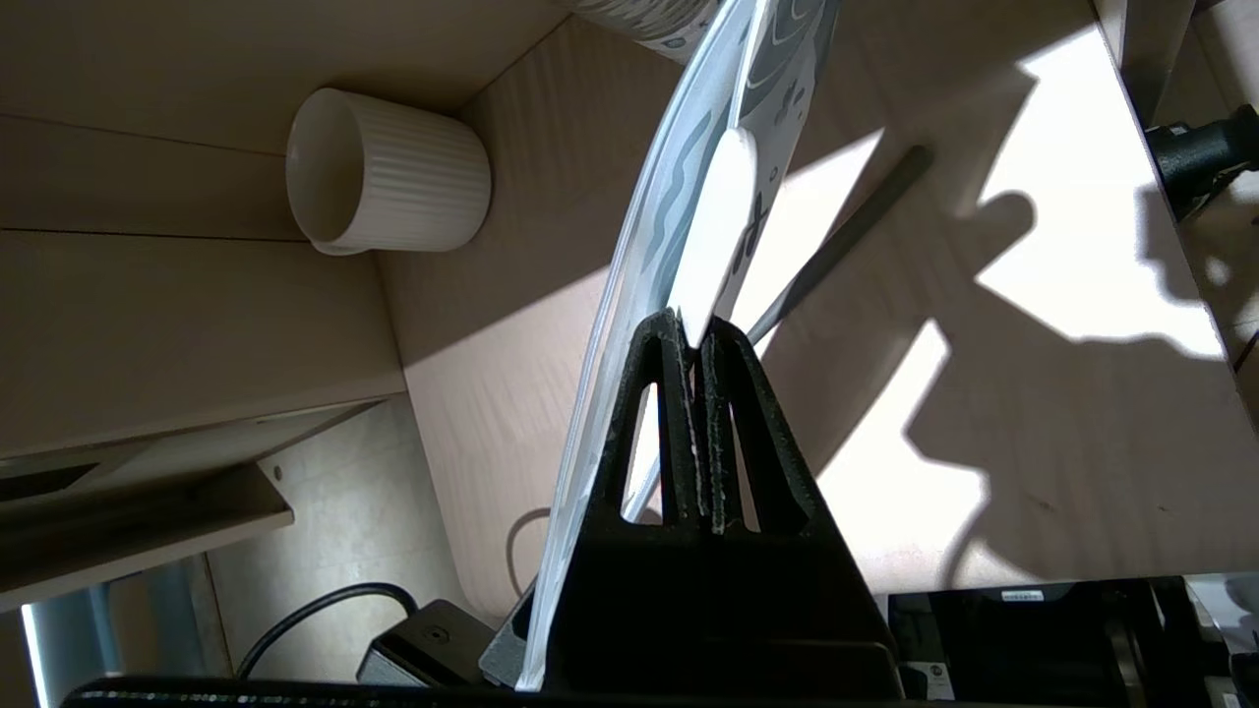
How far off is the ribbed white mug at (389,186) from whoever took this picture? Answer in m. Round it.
Looks like 0.39 m.
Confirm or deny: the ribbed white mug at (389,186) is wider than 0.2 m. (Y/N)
N
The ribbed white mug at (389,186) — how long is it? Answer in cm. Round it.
14 cm end to end.
